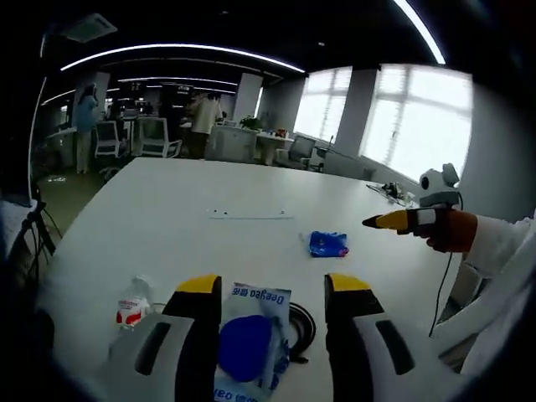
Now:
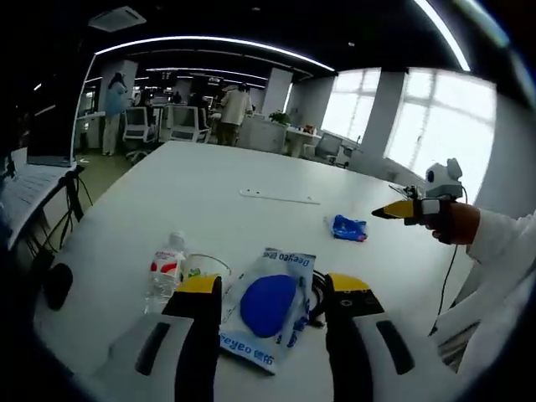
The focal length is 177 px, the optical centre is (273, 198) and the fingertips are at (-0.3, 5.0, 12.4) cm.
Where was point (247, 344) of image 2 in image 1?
[228, 390]
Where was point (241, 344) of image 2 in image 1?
[221, 391]
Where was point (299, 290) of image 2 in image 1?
[275, 330]
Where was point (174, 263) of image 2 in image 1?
[138, 313]
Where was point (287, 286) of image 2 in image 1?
[262, 327]
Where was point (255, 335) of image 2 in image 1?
[234, 380]
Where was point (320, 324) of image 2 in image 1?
[304, 360]
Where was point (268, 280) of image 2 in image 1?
[241, 321]
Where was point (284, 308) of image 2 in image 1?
[262, 351]
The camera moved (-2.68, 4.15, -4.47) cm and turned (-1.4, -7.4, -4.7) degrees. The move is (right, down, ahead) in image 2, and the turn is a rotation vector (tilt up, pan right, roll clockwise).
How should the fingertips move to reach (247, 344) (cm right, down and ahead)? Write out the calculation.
Same point in image 1: (228, 390)
Lens distortion: too large to triangulate
Depth by eye ≈ 17.0 cm
Right of the camera ≈ -3.3 cm
Down from the camera ≈ 19.0 cm
Offset = (right, down, depth) - fingertips = (-3.3, 19.0, 17.0) - (-0.3, 5.0, 12.4) = (-3.0, 14.0, 4.6) cm
Would closing now pinch that exact spot? no
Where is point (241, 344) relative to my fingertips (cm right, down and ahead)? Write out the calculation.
Same point in image 1: (221, 391)
Lens distortion: too large to triangulate
Depth by eye ≈ 16.8 cm
Right of the camera ≈ -4.1 cm
Down from the camera ≈ 18.8 cm
Offset = (right, down, depth) - fingertips = (-4.1, 18.8, 16.8) - (-0.3, 5.0, 12.4) = (-3.8, 13.8, 4.4) cm
Would closing now pinch that exact spot? no
